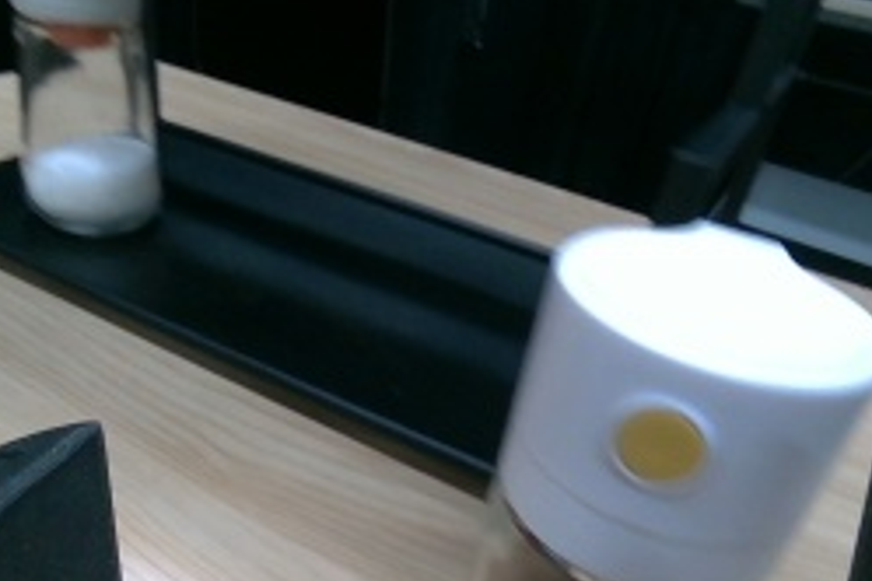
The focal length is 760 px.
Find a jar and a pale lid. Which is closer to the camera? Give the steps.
Jar: at (89, 173), depth ≈ 36.4 cm
Pale lid: at (709, 365), depth ≈ 11.4 cm
Compare the depths: 11.4 < 36.4
Closer to the camera: pale lid
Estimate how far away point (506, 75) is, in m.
1.809
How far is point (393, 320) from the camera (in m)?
0.354
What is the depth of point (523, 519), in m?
0.150
